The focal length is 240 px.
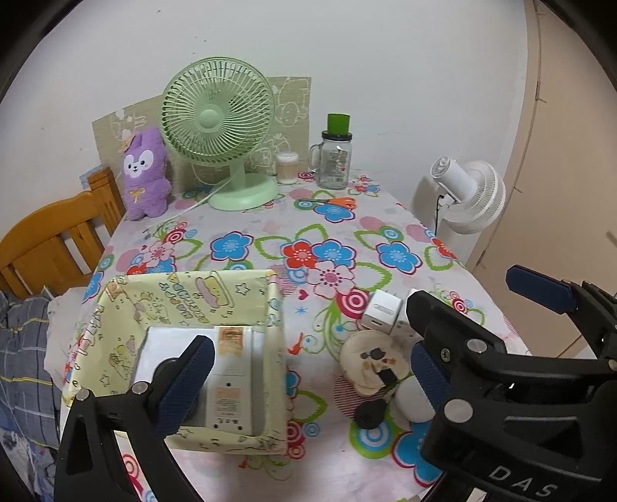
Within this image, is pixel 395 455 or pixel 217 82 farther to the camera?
pixel 217 82

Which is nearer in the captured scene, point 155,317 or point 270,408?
point 270,408

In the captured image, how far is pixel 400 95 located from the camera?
0.545 m

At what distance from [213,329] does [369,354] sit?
0.183 meters

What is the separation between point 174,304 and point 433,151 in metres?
0.916

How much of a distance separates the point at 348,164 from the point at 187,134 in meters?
0.368

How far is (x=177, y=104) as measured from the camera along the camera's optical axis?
11.05 inches

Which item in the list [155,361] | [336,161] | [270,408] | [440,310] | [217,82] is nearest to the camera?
[440,310]

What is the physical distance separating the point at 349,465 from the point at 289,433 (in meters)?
0.070

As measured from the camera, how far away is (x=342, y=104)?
0.539 metres

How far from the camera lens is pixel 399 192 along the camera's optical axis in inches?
31.97

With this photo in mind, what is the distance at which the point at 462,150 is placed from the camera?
73.8 cm

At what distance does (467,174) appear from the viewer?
0.624 m

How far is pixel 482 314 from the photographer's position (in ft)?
0.979

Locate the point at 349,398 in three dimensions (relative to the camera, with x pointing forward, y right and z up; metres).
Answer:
(0.223, 0.040, -0.135)

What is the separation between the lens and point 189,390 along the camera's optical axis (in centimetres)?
8.1

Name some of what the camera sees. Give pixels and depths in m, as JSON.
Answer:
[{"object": "purple plush toy", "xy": [144, 174], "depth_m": 0.412}, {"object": "green lid", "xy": [339, 124], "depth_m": 0.457}, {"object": "white cube adapter", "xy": [381, 311], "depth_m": 0.277}, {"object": "white power strip", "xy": [229, 382], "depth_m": 0.201}, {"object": "flowered tablecloth", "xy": [270, 239], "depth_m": 0.412}, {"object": "round cream pouch", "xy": [371, 365], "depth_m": 0.242}]

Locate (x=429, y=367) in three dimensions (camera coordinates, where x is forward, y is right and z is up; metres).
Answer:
(0.074, 0.043, -0.036)
